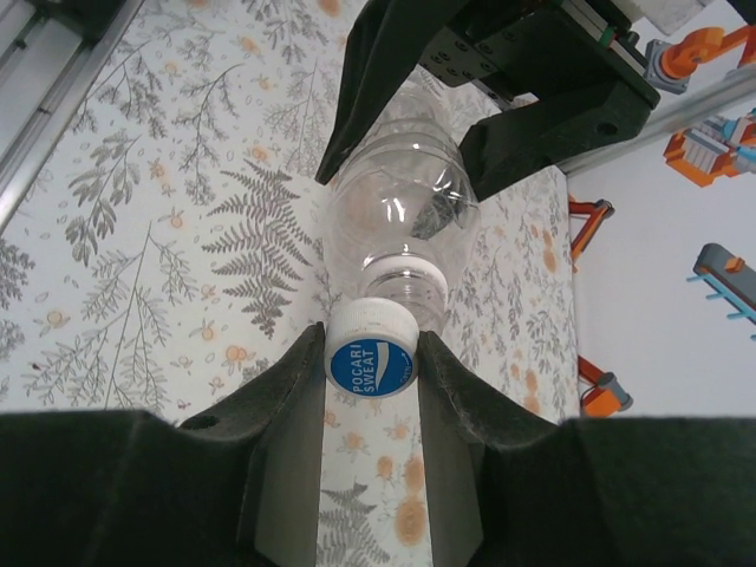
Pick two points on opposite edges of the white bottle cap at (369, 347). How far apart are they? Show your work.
Real size ~ 2.6 cm
Opposite edges: (326, 345), (415, 350)
Size in the image = sqrt((415 - 326)**2 + (350 - 345)**2) = 89 px
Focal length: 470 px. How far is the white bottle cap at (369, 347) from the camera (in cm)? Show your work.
Depth = focal length * real size / size in the image = 470 * 2.6 / 89 = 13.7 cm
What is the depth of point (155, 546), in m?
0.029
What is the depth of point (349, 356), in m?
0.117
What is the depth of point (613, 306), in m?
0.768
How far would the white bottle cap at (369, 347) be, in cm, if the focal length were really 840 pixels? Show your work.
Depth = focal length * real size / size in the image = 840 * 2.6 / 89 = 24.5 cm
